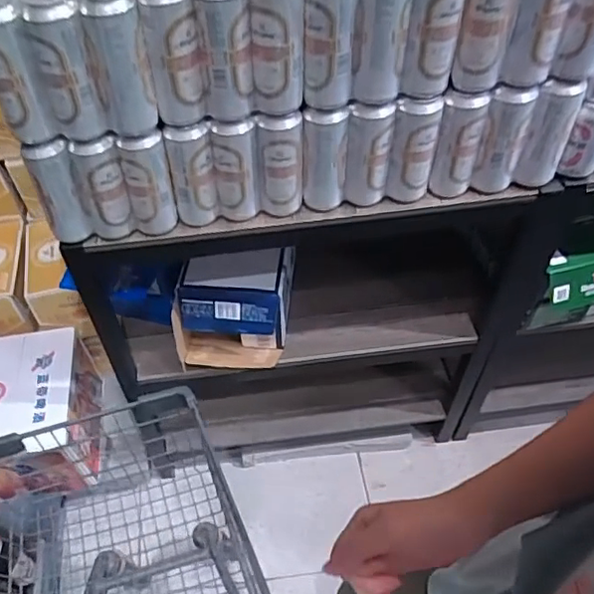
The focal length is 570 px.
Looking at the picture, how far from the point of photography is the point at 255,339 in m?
1.253

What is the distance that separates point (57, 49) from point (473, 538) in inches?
27.51

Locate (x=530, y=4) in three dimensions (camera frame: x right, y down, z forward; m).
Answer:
(0.294, -0.366, 0.812)

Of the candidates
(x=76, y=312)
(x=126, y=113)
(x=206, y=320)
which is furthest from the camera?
(x=76, y=312)

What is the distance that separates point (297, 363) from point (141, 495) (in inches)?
17.27

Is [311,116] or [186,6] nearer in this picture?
[186,6]

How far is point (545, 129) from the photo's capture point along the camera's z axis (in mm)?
937

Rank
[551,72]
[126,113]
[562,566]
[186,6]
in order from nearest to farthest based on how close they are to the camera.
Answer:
[562,566], [186,6], [126,113], [551,72]

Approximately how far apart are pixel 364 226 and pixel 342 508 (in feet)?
2.905

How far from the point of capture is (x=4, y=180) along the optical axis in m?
1.469

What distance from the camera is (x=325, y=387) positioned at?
1.635m

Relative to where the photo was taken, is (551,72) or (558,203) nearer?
(551,72)

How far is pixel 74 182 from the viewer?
0.856 meters

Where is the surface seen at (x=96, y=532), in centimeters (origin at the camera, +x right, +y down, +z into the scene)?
(-36.8, 43.2, 98.0)

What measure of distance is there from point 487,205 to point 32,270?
3.601 feet

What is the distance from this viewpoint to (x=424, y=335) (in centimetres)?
130.8

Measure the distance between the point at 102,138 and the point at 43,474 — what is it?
81.5 cm

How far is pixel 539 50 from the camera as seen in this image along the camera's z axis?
860 mm

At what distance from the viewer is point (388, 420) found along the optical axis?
61.18 inches

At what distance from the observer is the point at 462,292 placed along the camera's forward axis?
1424mm

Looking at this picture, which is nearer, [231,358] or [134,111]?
[134,111]

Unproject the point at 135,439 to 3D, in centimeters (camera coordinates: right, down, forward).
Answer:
(-30.4, 27.0, 103.5)

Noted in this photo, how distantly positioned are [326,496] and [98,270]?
0.944m
